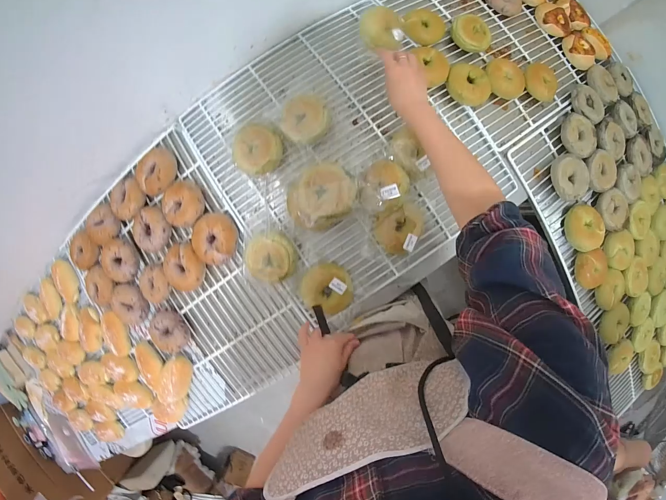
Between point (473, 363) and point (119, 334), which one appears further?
point (119, 334)

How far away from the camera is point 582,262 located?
22.55 inches

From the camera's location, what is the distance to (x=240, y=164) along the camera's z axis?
578 mm

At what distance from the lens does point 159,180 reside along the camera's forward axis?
58.2 cm

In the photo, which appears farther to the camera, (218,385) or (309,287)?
(218,385)

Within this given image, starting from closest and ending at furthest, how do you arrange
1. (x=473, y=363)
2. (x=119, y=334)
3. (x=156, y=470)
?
(x=473, y=363) → (x=119, y=334) → (x=156, y=470)

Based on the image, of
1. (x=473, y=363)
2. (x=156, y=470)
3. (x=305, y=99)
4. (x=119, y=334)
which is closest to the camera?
(x=473, y=363)

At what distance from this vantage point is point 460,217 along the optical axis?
377 mm

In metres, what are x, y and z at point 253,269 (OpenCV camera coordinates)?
(-0.149, 0.038, 0.596)

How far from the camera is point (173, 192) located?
1.942ft

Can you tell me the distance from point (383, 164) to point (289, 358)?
43.8 cm

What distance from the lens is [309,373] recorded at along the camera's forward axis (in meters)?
0.45

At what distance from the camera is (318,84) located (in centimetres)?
59.9

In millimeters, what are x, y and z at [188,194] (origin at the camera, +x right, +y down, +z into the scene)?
(-287, -108, 588)

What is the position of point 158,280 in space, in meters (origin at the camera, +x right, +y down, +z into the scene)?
(-0.372, 0.065, 0.614)

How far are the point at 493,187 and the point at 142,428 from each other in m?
1.00

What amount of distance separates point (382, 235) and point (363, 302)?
0.14 metres

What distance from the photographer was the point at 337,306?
617 millimetres

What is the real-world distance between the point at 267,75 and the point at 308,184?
0.938ft

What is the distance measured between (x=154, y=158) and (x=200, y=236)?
0.21 metres

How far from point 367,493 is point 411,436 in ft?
0.21

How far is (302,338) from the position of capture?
0.51m

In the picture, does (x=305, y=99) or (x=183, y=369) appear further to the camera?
(x=183, y=369)
